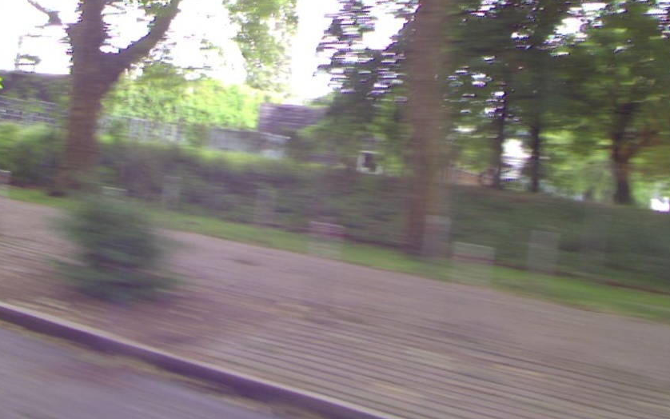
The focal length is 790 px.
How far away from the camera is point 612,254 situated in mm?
15826

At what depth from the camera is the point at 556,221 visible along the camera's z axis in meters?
17.7

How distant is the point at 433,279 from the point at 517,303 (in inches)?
60.3

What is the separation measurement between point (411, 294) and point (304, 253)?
10.2ft

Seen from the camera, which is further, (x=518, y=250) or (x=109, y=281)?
(x=518, y=250)

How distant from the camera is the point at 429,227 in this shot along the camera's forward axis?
13926mm

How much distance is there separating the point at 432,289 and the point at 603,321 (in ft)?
7.13

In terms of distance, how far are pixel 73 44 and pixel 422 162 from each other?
8.88 meters

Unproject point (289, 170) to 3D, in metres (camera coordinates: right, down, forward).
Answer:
(-1.16, -0.93, 19.81)

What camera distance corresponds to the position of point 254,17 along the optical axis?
23.6 meters

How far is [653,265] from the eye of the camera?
1468 cm

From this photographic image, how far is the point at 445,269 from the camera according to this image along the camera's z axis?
1354 centimetres

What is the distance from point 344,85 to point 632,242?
25.4ft

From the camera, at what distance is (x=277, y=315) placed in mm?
8362

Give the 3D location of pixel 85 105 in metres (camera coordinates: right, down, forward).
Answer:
(-5.56, -2.22, 16.96)

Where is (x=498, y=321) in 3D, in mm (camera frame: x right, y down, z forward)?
(1864, 1250, 9663)

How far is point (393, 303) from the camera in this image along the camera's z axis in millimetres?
9885

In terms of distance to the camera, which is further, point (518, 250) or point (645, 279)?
point (518, 250)

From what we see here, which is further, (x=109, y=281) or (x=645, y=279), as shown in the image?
(x=645, y=279)

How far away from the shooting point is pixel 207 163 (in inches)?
839

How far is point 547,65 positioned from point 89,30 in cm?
1046

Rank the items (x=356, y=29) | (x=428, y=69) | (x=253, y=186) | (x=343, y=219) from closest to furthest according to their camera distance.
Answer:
1. (x=428, y=69)
2. (x=343, y=219)
3. (x=253, y=186)
4. (x=356, y=29)

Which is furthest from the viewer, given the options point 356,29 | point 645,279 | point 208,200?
point 356,29
